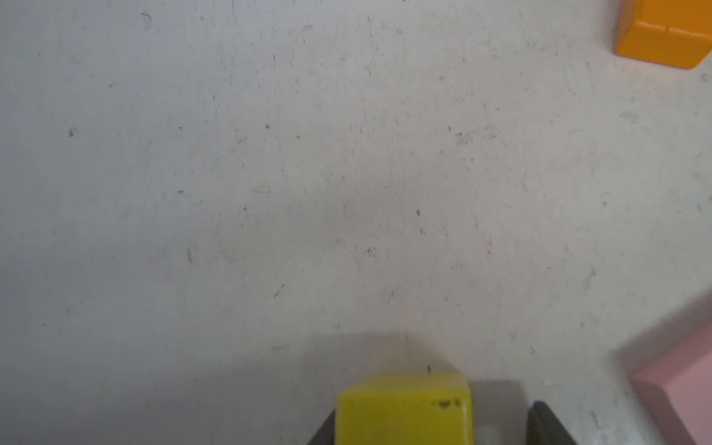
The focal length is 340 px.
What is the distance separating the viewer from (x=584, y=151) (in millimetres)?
99

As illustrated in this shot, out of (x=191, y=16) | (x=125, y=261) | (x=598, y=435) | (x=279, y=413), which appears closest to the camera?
(x=598, y=435)

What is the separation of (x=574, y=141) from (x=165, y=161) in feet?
0.463

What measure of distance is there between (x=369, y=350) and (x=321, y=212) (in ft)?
0.144

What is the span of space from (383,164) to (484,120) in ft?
0.125

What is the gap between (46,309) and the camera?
0.131 meters

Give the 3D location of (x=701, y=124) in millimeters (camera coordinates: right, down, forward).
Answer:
(114, -31, 91)

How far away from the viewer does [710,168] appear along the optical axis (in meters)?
0.087

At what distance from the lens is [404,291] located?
10.3cm

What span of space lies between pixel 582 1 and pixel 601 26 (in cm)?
1.2

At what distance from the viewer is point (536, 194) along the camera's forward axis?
0.100 m

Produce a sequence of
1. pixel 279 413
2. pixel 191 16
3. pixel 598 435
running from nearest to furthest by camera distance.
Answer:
pixel 598 435, pixel 279 413, pixel 191 16

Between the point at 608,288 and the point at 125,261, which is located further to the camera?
the point at 125,261

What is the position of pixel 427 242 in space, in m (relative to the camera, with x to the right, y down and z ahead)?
(0.024, 0.006, 0.105)

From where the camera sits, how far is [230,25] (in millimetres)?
148

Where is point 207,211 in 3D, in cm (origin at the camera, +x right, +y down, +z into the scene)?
(-4.7, -0.3, 12.7)

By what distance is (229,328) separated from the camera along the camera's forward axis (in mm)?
114

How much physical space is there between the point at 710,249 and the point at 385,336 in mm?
102

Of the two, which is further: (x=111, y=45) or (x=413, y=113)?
(x=111, y=45)

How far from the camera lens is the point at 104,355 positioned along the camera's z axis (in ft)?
0.401

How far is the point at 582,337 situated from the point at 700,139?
7.5 cm

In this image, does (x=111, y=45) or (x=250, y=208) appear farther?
(x=111, y=45)

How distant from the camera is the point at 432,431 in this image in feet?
0.221
